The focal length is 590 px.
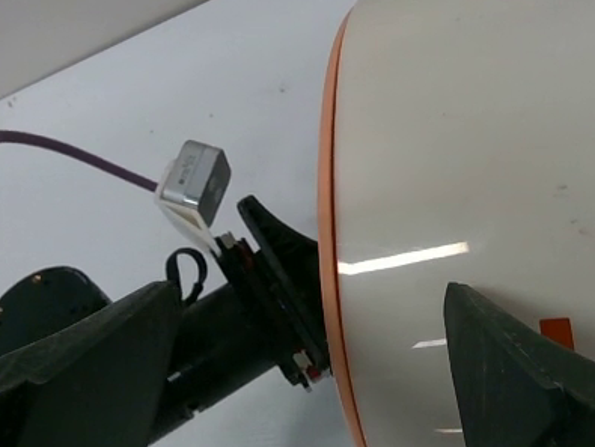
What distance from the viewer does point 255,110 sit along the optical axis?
55.3 centimetres

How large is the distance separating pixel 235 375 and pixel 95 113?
465 mm

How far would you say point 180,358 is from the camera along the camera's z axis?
0.317m

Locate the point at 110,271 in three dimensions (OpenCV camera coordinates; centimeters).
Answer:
(-18.2, 4.7, 58.9)

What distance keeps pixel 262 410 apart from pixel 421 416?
312 mm

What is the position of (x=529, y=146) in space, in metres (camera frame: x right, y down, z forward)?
(0.059, -0.020, 0.148)

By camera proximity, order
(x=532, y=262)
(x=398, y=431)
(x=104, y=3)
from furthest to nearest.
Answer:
1. (x=104, y=3)
2. (x=398, y=431)
3. (x=532, y=262)

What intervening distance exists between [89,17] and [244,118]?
0.826ft

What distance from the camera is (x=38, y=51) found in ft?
2.370

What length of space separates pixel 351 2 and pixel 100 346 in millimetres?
486

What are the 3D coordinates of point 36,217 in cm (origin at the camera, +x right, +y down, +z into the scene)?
(-29.4, -0.7, 68.3)

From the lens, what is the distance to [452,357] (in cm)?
14.3

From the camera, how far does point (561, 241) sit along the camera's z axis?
0.140 metres

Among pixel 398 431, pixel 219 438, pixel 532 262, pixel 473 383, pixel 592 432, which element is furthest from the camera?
pixel 219 438

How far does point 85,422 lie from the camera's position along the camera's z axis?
101mm

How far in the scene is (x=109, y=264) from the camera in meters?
0.594

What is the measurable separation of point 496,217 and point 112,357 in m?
0.096

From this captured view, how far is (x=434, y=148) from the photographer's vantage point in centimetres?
15.8

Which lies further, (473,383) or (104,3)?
(104,3)

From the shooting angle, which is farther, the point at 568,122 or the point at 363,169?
the point at 363,169

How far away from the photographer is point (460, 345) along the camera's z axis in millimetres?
132

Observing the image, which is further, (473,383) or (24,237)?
(24,237)

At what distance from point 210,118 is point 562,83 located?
46.4cm
